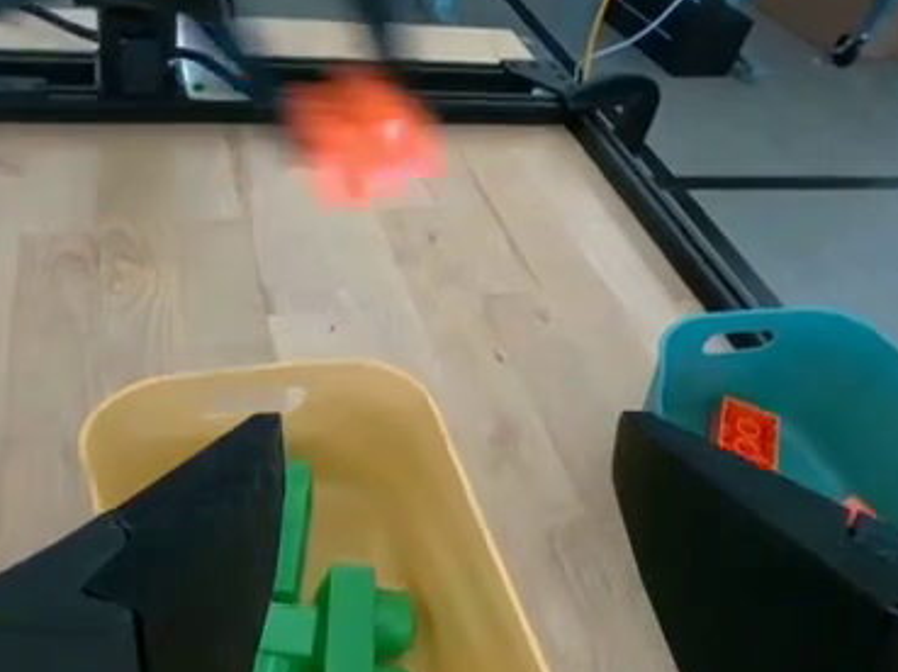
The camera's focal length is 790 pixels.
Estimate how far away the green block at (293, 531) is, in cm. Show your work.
True size: about 6.1 cm
Opposite edges: (287, 600), (301, 462)
Size in pixels = sqrt((301 - 287)^2 + (600 - 462)^2) = 139 px
Distance = focal length * true size / size in pixels = 790 * 6.1 / 139 = 34.7 cm
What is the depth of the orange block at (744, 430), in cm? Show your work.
True size: about 3.4 cm
Opposite edges: (717, 418), (779, 445)
Size in pixels = sqrt((779 - 717)^2 + (445 - 418)^2) = 68 px
Distance = focal length * true size / size in pixels = 790 * 3.4 / 68 = 39.5 cm
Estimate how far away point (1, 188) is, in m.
0.503
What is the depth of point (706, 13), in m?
2.766
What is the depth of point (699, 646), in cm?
8.3
